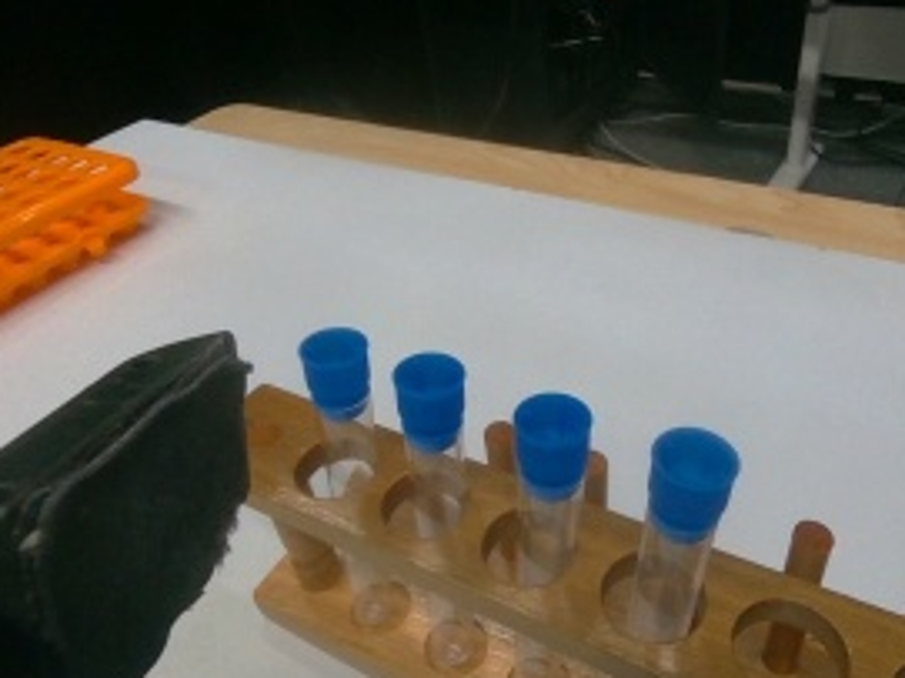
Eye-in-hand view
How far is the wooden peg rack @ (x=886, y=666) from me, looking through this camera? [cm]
14 cm, roughly.
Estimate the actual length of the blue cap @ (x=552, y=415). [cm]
It measures roughly 2 cm.
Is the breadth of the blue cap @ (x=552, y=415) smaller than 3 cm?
yep
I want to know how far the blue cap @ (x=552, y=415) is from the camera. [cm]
About 15 cm from the camera.
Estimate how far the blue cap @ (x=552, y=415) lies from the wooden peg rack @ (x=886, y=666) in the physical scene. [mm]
Roughly 81 mm in a straight line.
